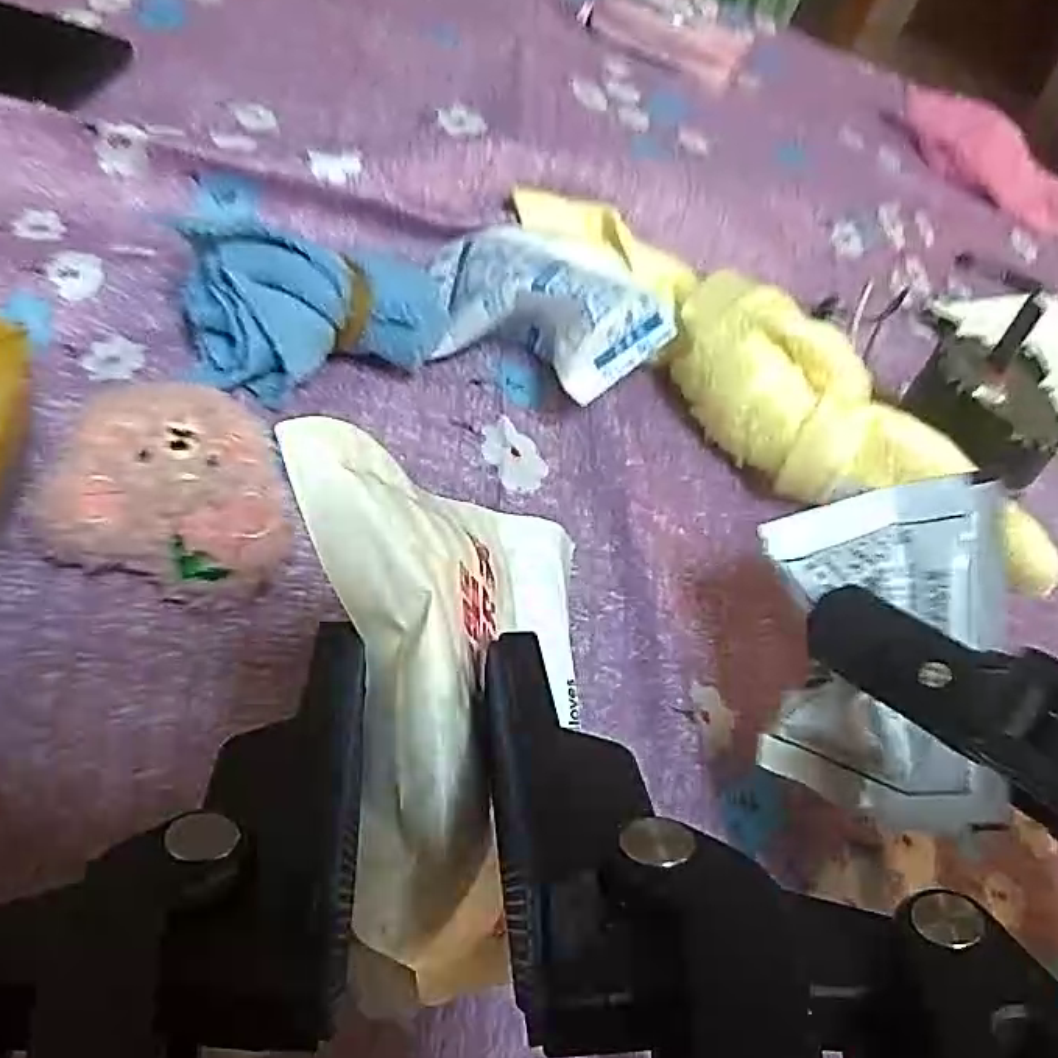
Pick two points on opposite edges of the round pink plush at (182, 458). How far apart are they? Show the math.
Physical span ≈ 4.6 cm
Edge pixels: (145, 578), (205, 386)
Span in the image = √((205 − 145)² + (578 − 386)²) = 201 px
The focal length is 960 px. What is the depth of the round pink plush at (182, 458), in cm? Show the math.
Distance from the camera = focal length × physical span / span in the image = 960 × 4.6 / 201 = 22.0 cm
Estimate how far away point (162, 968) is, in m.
0.06
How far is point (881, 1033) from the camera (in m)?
0.06
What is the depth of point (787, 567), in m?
0.21
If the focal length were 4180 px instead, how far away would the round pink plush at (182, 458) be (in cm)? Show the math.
Distance from the camera = focal length × physical span / span in the image = 4180 × 4.6 / 201 = 95.7 cm
